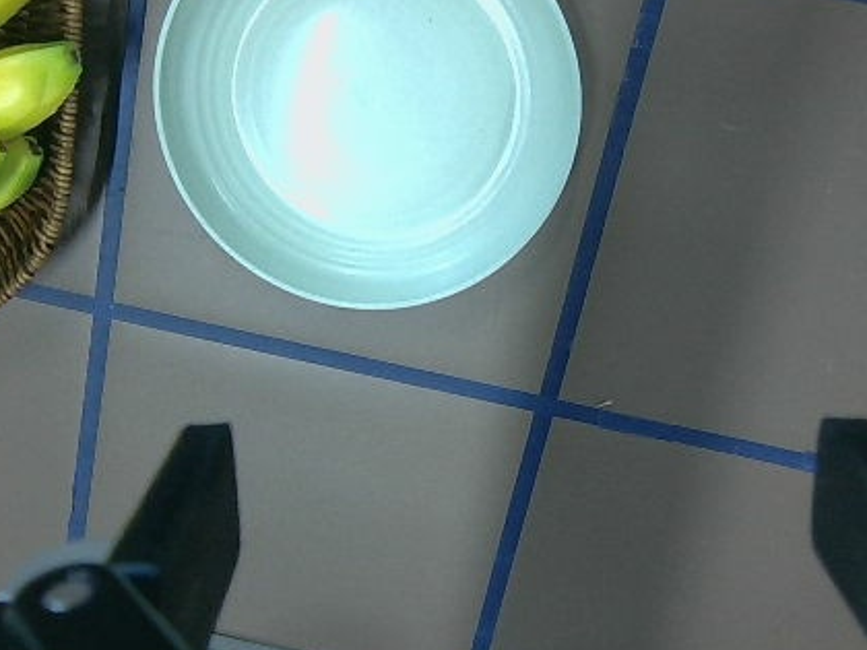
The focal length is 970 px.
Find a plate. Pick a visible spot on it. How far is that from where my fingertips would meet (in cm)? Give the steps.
Where the fingertips would meet: at (523, 441), depth ≈ 15.9 cm
Plate: at (366, 71), depth ≈ 45.4 cm
Forward = object depth − fingertip depth = 45.4 − 15.9 = 29.5 cm
Right of the fingertips ≈ -5.3 cm
Down from the fingertips ≈ -10.3 cm
Distance = √(forward² + right² + down²) = √(29.5² + (-5.3)² + (-10.3)²) = 31.7 cm
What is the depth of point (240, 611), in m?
0.55
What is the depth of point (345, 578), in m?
0.54
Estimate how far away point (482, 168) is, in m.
0.46
